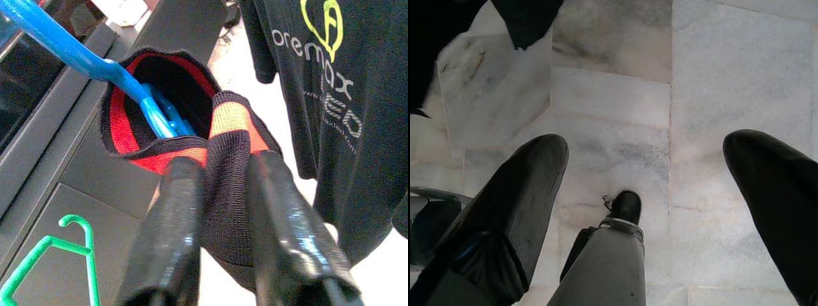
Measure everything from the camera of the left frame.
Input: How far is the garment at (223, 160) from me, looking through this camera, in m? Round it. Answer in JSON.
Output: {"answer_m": 0.10}
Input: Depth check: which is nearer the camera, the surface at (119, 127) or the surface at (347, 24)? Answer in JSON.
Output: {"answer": "surface at (119, 127)"}
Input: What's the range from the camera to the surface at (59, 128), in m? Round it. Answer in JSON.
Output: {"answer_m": 0.81}
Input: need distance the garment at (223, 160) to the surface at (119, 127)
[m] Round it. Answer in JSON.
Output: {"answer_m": 0.07}
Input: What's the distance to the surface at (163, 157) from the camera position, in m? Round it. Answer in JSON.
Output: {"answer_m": 0.11}
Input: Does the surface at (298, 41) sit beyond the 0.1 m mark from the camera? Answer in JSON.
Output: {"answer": true}
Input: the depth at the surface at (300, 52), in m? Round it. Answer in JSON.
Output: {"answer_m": 0.36}
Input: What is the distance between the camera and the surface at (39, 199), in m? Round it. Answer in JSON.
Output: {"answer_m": 0.63}
